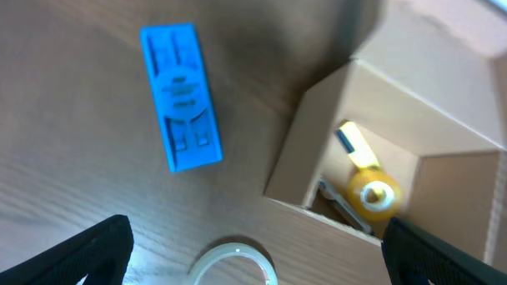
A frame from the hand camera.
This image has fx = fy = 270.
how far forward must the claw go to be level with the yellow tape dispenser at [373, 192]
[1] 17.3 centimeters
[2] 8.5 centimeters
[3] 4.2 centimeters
1

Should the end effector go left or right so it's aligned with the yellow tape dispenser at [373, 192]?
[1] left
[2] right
2

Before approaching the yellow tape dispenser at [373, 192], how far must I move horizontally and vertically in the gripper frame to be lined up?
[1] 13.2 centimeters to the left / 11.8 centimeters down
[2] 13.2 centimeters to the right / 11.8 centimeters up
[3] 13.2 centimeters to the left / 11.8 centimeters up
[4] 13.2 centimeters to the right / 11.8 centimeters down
4

